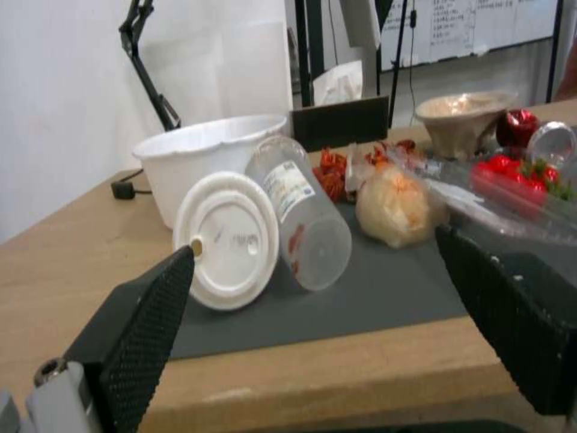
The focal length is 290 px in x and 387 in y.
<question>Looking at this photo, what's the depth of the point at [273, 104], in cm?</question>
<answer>74.2 centimetres</answer>
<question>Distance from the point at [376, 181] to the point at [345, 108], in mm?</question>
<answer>401 millimetres</answer>
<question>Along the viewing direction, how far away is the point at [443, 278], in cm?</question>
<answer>25.5 centimetres</answer>
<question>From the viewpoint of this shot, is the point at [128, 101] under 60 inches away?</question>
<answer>yep</answer>
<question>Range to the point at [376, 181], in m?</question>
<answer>0.317 metres</answer>
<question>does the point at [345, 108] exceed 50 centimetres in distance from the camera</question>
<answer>yep</answer>
